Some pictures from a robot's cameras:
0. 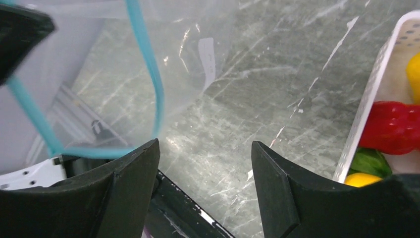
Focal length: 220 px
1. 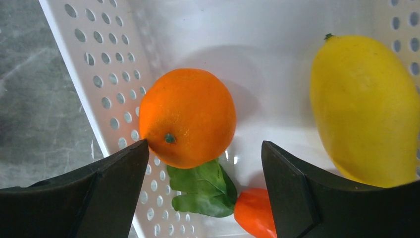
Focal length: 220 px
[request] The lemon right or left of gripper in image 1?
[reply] right
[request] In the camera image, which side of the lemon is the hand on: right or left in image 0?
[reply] left
